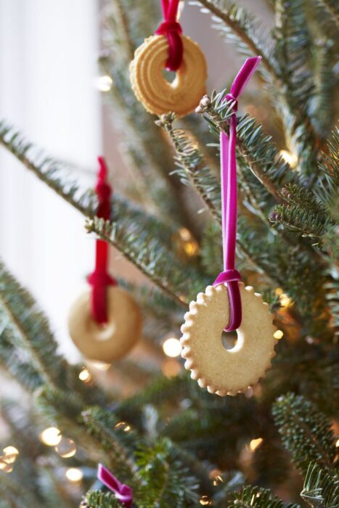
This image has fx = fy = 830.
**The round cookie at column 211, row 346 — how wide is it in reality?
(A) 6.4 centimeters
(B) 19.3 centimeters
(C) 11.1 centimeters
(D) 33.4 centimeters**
(A) 6.4 centimeters

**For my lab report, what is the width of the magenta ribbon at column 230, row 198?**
0.7 centimeters

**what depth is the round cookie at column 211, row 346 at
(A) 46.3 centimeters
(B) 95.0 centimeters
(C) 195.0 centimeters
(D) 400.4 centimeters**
(A) 46.3 centimeters

